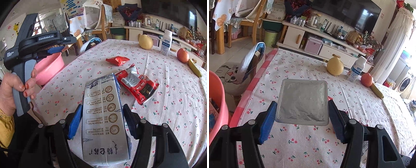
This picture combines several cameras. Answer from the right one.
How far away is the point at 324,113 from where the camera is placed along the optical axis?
11.5cm

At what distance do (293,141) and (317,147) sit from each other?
5.3 centimetres

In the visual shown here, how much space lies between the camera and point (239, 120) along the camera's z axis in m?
0.156

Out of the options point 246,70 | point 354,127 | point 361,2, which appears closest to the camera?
point 354,127

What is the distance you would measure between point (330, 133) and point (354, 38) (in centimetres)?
173.5

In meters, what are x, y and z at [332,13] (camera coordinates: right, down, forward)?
(0.351, -1.116, 1.286)

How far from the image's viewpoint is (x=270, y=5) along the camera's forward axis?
893 millimetres

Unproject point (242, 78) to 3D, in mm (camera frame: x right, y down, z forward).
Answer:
(-262, -16, 309)

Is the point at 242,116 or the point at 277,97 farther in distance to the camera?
the point at 277,97

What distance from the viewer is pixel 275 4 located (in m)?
1.041

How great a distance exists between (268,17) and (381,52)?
2.135 m

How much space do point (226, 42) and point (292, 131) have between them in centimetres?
161.2

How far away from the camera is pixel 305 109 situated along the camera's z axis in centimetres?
11.5

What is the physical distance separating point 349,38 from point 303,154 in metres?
1.820

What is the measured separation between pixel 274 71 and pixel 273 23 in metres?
1.242

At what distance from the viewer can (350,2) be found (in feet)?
3.747

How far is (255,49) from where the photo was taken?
34.2 cm

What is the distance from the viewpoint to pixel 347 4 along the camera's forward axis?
1.167m

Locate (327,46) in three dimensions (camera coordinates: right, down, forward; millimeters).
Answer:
(240, -547, 1395)

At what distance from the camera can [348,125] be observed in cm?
7.8

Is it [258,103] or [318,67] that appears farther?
[318,67]

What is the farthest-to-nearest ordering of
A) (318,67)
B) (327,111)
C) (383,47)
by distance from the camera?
(383,47)
(318,67)
(327,111)

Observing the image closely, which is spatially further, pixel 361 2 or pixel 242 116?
pixel 361 2
